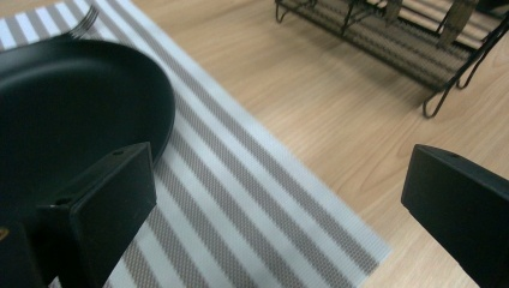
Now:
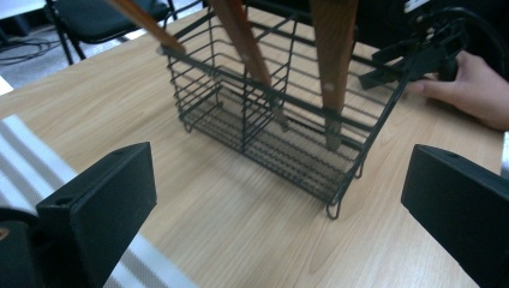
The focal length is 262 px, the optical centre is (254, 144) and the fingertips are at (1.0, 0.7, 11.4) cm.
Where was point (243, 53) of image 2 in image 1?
out of view
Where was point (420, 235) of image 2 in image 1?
out of view
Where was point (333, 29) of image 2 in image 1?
out of view
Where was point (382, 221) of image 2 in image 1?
[485, 131]
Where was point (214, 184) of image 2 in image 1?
[303, 66]
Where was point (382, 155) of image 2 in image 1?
[493, 75]
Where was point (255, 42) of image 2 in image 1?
out of view
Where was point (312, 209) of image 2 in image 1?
[406, 105]
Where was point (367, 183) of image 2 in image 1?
[472, 95]
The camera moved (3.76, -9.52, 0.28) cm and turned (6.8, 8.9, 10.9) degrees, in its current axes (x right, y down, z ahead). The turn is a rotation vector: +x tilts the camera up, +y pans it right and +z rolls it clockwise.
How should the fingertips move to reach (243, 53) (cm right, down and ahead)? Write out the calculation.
Same point in image 1: out of view, so can't triangulate
Depth ~ 16.2 cm
Right of the camera = (x - centre x) * depth / focal length = (243 - 254) * 16.2 / 262 = -0.7 cm
Down from the camera = (y - centre y) * depth / focal length = (53 - 144) * 16.2 / 262 = -5.6 cm
Offset = (right, down, depth) - fingertips = (-0.7, -5.6, 16.2) - (1.0, 0.7, 11.4) = (-1.7, -6.3, 4.8) cm
Between the fingers? no
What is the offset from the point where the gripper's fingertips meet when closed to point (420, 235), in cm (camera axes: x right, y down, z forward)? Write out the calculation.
Same point in image 1: out of view, so can't triangulate
Depth ~ 25.0 cm
Right of the camera ~ 16.1 cm
Down from the camera ~ 8.9 cm
Offset = (right, down, depth) - fingertips = (16.1, 8.9, 25.0) - (1.0, 0.7, 11.4) = (15.1, 8.2, 13.6) cm
Between the fingers? no
